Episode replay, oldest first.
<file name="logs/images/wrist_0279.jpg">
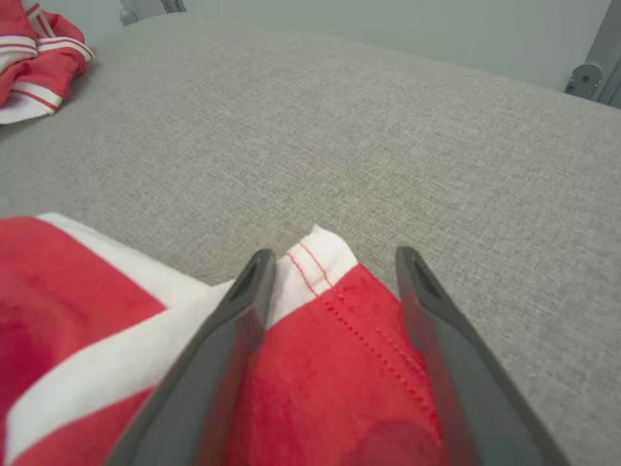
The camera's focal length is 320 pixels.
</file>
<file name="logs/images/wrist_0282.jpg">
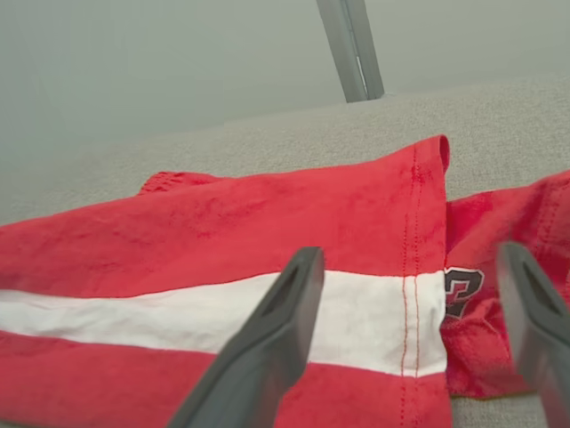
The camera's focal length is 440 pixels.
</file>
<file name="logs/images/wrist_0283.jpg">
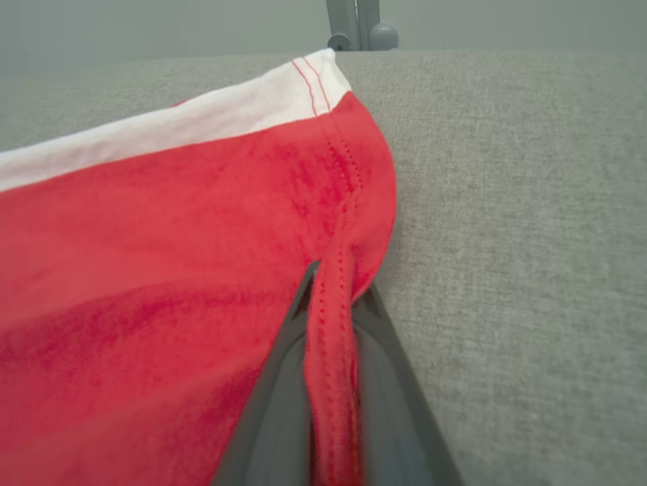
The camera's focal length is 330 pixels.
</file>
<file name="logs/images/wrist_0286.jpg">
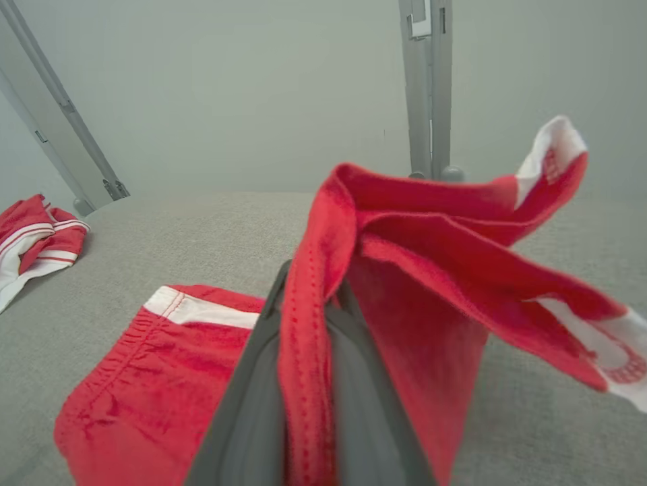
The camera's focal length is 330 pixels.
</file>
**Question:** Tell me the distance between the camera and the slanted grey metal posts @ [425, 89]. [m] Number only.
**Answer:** 0.571

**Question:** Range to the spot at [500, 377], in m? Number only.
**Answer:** 0.185

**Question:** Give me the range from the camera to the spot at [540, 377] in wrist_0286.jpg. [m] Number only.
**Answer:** 0.181

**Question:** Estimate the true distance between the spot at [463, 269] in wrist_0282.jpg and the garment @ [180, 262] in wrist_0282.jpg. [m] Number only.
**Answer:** 0.143

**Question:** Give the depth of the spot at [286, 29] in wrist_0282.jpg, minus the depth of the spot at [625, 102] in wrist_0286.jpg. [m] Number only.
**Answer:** 0.261

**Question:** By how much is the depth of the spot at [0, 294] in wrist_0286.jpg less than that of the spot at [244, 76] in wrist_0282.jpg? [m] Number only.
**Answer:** 0.444

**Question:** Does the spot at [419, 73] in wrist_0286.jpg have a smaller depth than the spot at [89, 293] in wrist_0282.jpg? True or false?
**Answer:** False.

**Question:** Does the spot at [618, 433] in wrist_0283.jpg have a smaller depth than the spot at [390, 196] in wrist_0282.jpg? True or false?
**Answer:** True.

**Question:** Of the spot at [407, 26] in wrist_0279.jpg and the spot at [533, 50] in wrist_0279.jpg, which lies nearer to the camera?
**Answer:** spot at [533, 50] in wrist_0279.jpg

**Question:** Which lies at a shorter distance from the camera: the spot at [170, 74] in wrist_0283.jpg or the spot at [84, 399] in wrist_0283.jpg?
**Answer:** spot at [84, 399] in wrist_0283.jpg

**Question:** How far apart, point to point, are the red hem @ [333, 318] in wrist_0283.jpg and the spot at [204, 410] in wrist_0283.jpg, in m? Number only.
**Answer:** 0.037

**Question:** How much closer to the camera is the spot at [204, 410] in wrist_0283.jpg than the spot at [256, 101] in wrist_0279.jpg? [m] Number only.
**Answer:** 0.136

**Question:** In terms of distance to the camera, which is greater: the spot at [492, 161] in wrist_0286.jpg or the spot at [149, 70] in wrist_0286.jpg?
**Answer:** spot at [149, 70] in wrist_0286.jpg

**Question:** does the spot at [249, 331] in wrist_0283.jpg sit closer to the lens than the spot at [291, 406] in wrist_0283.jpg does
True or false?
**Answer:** False.

